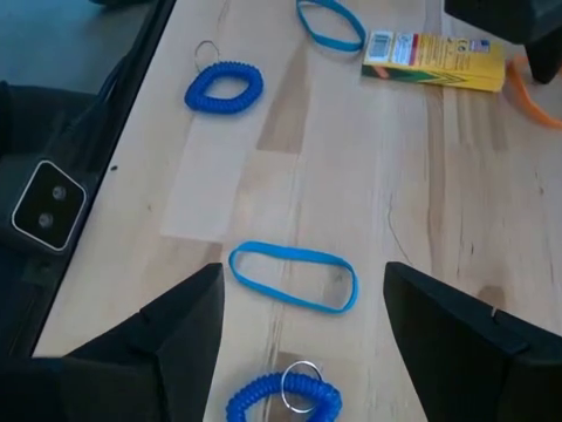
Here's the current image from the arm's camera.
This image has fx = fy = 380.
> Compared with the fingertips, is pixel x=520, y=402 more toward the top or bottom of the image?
Pixel x=520, y=402 is nearer the bottom of the image than the fingertips.
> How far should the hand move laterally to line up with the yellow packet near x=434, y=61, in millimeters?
From here, 101mm right.
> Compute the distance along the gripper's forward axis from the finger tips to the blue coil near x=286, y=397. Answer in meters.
The blue coil near x=286, y=397: 0.052m.
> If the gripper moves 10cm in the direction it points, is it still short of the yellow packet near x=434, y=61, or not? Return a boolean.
True
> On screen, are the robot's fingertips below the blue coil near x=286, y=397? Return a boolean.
False.
